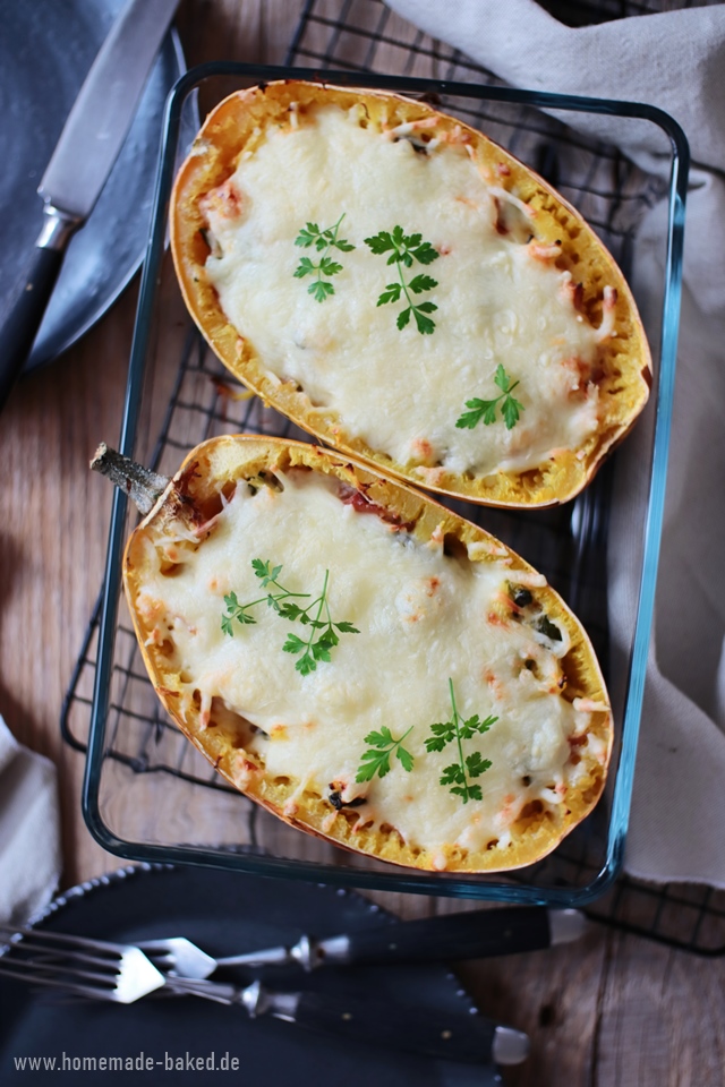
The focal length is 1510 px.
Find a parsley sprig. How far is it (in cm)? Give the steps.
Position in the image: (463, 763)
Edge pixels: (451, 679), (467, 803)
Apparent size = √((467 - 451)² + (803 - 679)²) = 125 px
Physical size ≈ 4.4 cm
Distance = focal length × physical size / apparent size = 1510 × 4.4 / 125 = 53.2 cm
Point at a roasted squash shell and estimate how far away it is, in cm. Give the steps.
Position in the image: (236, 732)
Edge pixels: (158, 501), (569, 830)
Apparent size = √((569 - 158)² + (830 - 501)²) = 526 px
Physical size ≈ 19.0 cm
Distance = focal length × physical size / apparent size = 1510 × 19.0 / 526 = 54.5 cm
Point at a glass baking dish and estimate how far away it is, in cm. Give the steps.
Position in the image: (559, 539)
Edge pixels: (241, 867), (536, 92)
Apparent size = √((536 - 241)² + (867 - 92)²) = 829 px
Physical size ≈ 33.3 cm
Distance = focal length × physical size / apparent size = 1510 × 33.3 / 829 = 60.7 cm
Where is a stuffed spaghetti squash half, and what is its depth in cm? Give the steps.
Position in the image: (365, 660)
Edge pixels: (154, 507), (582, 816)
Apparent size = √((582 - 154)² + (816 - 507)²) = 528 px
Physical size ≈ 19.0 cm
Distance = focal length × physical size / apparent size = 1510 × 19.0 / 528 = 54.3 cm
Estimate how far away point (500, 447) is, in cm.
55.3
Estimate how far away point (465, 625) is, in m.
0.541
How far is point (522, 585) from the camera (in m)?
0.545
